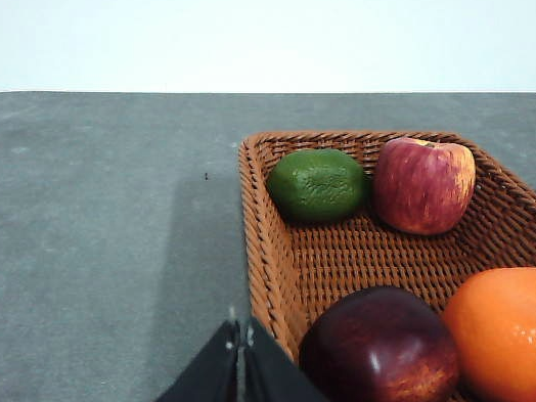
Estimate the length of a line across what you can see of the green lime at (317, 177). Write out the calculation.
True size ≈ 5.9 cm
Edges: (317, 148), (317, 224)
Size in the image = 224 − 148 = 76 px
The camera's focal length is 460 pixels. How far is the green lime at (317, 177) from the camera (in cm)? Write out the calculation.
Depth = focal length × true size / size in the image = 460 × 5.9 / 76 = 35.7 cm
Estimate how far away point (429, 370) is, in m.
0.191
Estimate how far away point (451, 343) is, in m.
0.204
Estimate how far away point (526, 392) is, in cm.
19.9
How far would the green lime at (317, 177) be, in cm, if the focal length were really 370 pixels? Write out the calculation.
Depth = focal length × true size / size in the image = 370 × 5.9 / 76 = 28.7 cm
